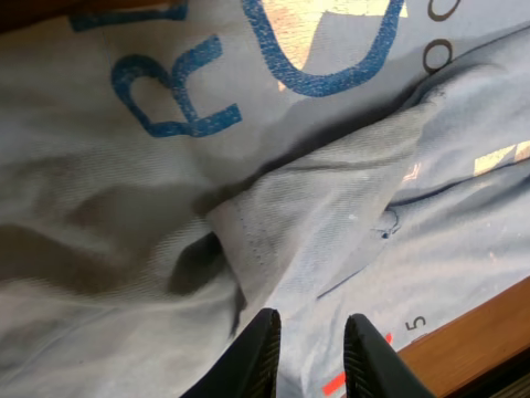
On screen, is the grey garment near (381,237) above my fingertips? Yes.
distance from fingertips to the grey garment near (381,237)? Around 8.8 cm, I'd say.
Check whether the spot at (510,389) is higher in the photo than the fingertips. No.
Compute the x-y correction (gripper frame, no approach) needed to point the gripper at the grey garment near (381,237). It's 3.3 cm to the right and 2.1 cm down.
